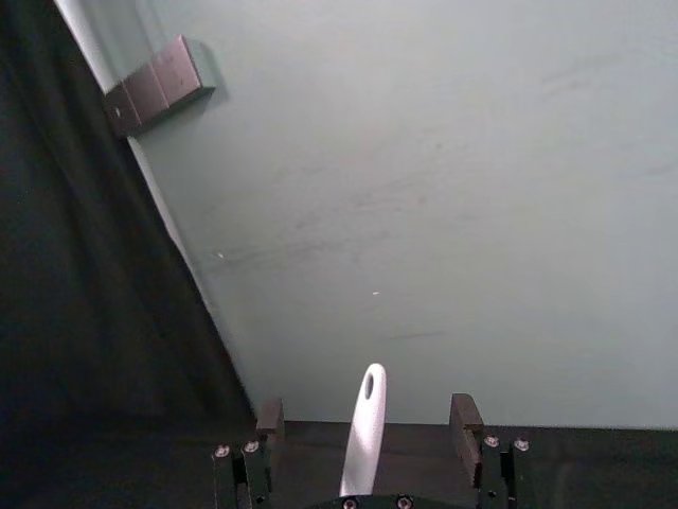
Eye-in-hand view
Question: How far is point column 352, row 181 from where the picture was taken in metres? Answer in a sentence.
Answer: Its depth is about 0.688m.

Question: Work out how far point column 362, row 348 is from the camera's viewpoint. Report lengths in metres. Answer in a sentence.
Answer: It's roughly 0.792m from the lens.

Question: What's the camera's distance to point column 88, row 413 in metres? Tell me briefly.
Answer: 0.783m from the camera.

Question: Tell me the distance from the camera to point column 142, row 392. Report lengths in metres. Answer in a sentence.
Answer: It's roughly 0.874m from the lens.

Question: Please verify whether the lens is less than 0.9m from point column 475, row 36. Reply YES or NO.
Answer: YES

